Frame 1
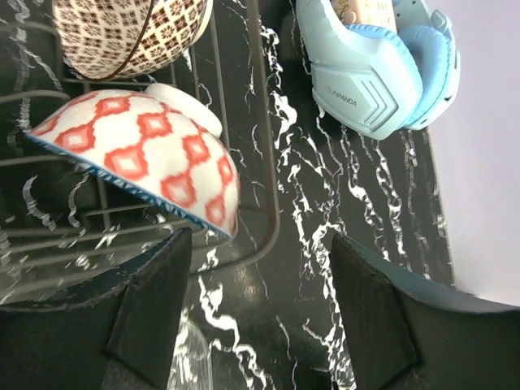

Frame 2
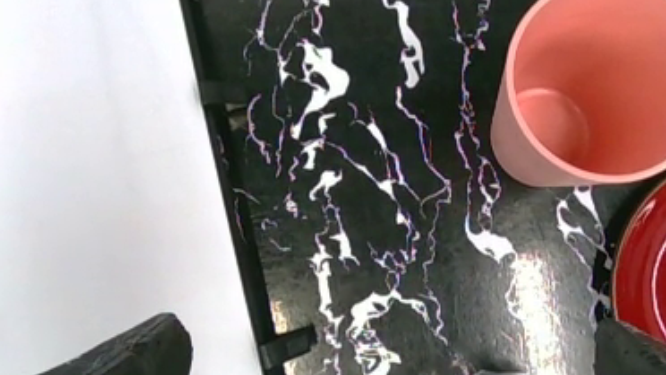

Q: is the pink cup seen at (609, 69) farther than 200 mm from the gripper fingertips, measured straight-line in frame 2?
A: Yes
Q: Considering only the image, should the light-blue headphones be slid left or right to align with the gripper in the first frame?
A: Left
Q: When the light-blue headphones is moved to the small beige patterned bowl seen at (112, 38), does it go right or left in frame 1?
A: Left
